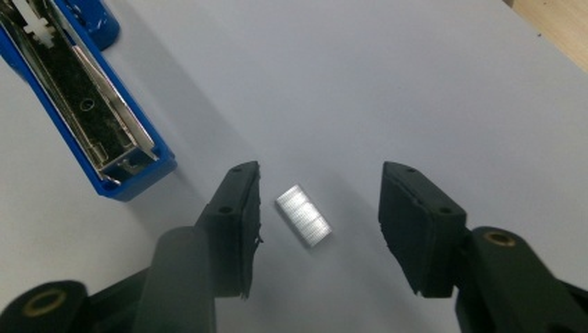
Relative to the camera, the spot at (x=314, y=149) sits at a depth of 14 centimeters.
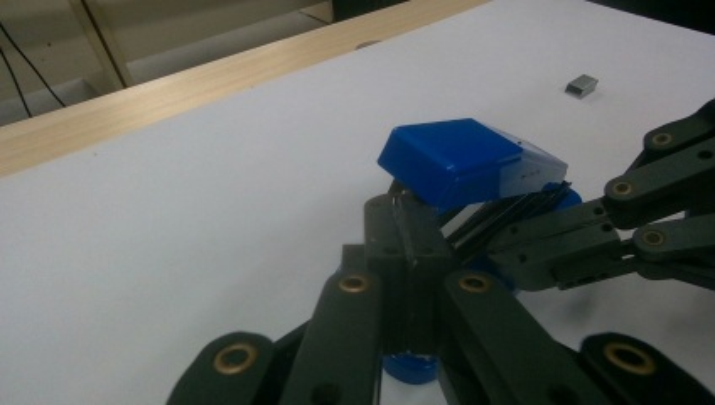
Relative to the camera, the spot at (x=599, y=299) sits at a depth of 16 centimeters.
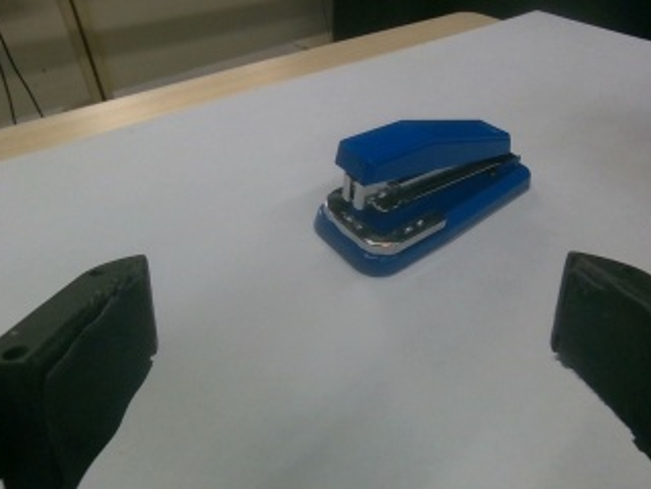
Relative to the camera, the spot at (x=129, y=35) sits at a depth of 129 centimeters.
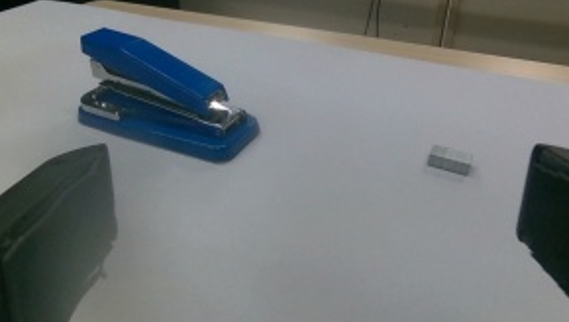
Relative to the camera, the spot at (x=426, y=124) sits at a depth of 30 centimeters.
